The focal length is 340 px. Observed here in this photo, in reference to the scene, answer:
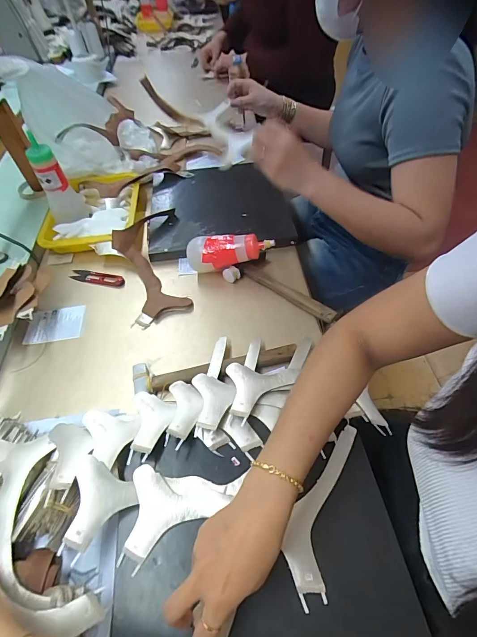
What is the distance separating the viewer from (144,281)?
0.658 metres

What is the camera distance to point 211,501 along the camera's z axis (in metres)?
0.403

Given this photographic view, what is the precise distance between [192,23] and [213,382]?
6.605 ft

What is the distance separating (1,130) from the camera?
72.3cm

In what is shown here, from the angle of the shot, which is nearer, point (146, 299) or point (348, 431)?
point (348, 431)

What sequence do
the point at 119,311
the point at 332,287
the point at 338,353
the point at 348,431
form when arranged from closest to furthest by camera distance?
1. the point at 338,353
2. the point at 348,431
3. the point at 119,311
4. the point at 332,287

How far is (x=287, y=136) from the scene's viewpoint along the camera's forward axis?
20.40 inches

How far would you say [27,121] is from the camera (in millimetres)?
732

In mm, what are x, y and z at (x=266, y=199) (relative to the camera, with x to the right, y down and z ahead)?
(68, -293, 848)

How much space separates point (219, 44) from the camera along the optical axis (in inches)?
50.90

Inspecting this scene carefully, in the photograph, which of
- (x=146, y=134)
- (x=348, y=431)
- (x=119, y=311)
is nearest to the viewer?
(x=348, y=431)

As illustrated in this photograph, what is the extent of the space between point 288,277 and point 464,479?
17.32 inches

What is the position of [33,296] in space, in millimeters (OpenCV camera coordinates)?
(-343, -36, 577)

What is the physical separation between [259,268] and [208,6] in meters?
1.806

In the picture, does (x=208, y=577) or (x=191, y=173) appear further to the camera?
(x=191, y=173)

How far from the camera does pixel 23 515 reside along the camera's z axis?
15.59 inches

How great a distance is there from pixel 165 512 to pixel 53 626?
0.441ft

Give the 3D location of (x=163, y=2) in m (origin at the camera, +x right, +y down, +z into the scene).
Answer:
(-0.383, -1.608, 1.754)

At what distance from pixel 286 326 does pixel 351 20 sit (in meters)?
0.500

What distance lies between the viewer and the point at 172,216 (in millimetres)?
741

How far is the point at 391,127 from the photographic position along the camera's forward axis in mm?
534

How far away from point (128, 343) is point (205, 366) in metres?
0.152
